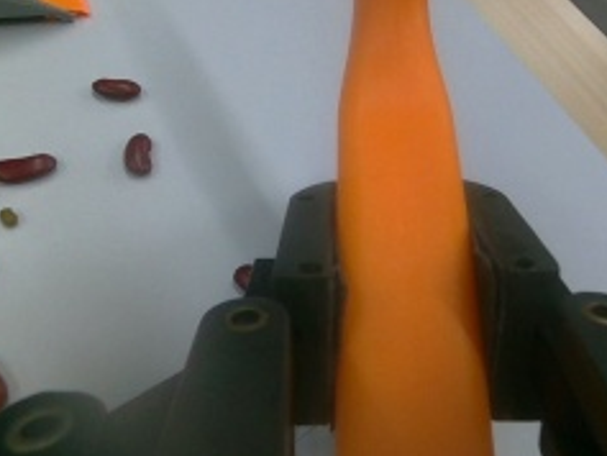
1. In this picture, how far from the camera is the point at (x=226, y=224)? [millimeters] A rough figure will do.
The depth is 172 mm.
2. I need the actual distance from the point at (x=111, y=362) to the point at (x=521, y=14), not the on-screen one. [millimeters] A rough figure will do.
Roughly 269 mm.
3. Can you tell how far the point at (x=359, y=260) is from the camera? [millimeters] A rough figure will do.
81 mm or so.
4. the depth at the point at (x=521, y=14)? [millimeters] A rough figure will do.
Roughly 292 mm from the viewpoint.
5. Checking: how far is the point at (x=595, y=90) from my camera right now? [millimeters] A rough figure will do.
272 mm.
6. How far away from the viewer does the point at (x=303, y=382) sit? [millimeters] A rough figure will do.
About 79 mm.
